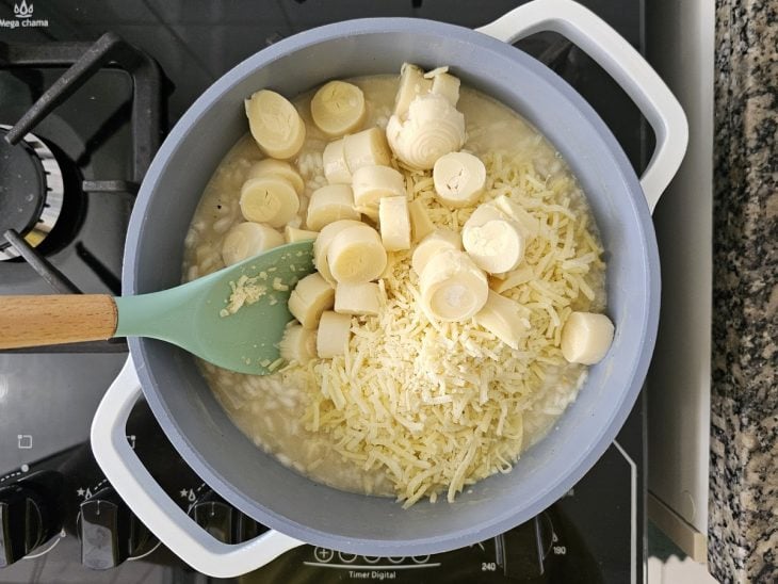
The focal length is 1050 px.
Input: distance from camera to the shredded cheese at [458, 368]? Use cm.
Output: around 50.9 centimeters
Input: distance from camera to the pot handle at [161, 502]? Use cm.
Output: around 50.1 centimeters
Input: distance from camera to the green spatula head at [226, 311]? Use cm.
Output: around 51.3 centimeters
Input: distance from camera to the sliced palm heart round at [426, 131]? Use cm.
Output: around 50.9 centimeters
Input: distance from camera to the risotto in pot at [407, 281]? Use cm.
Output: around 52.4 centimeters
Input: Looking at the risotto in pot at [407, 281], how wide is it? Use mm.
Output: around 212 millimeters
